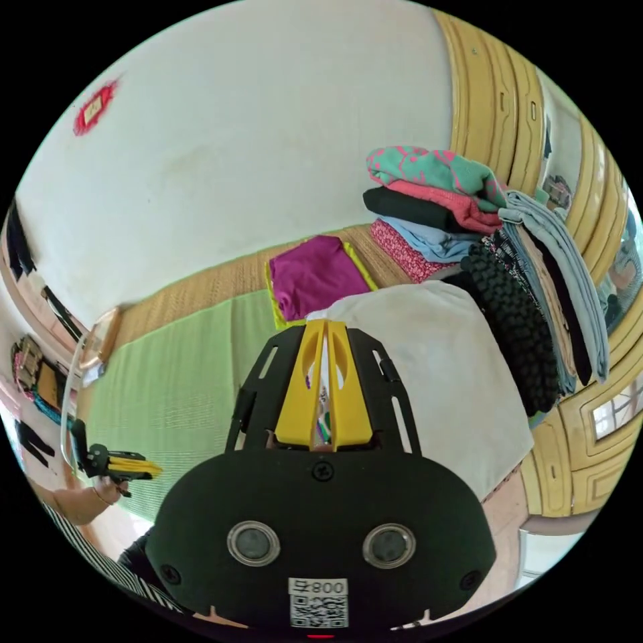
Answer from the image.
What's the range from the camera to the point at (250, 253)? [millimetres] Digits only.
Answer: 1122
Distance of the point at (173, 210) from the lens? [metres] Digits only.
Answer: 0.73
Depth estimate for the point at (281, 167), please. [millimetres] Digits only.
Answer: 757
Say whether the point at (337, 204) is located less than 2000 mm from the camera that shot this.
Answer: yes
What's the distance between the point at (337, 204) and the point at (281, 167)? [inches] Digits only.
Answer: 16
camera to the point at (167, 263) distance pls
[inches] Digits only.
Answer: 37
